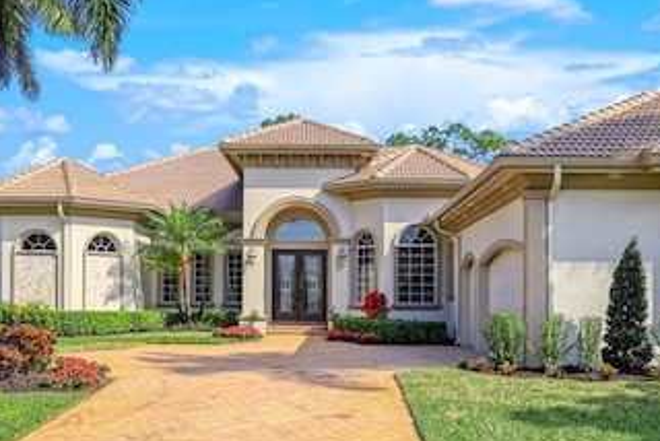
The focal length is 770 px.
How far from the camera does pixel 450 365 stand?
595 inches

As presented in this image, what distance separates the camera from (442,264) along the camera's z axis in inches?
883

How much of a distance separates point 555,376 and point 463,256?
732 cm

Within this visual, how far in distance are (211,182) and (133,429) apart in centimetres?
2080

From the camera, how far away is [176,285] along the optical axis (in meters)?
26.4

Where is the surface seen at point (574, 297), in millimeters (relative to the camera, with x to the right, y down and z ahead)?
(4298, 1376, 13418)

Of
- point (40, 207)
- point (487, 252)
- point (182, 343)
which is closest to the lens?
point (487, 252)

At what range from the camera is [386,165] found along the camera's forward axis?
23.3 meters

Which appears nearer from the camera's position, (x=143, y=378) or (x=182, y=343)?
(x=143, y=378)

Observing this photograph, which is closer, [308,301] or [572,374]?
[572,374]

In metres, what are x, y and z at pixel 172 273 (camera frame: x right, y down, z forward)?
(-5.35, 1.82, 25.92)

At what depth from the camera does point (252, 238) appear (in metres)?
24.0

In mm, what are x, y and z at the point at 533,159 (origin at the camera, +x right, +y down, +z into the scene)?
(3367, -981, 12886)

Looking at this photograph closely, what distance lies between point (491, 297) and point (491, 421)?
8.19 meters

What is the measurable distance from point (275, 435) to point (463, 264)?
12.0 metres

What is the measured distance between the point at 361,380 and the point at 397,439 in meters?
4.42

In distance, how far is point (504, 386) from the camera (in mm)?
11746

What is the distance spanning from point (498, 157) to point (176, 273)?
15.3m

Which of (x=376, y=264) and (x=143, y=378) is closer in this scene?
(x=143, y=378)

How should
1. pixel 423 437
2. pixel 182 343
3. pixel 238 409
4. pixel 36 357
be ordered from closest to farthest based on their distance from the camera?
1. pixel 423 437
2. pixel 238 409
3. pixel 36 357
4. pixel 182 343

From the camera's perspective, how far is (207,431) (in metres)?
8.85

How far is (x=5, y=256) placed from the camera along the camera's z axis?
78.5ft

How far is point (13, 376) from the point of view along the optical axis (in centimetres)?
1200
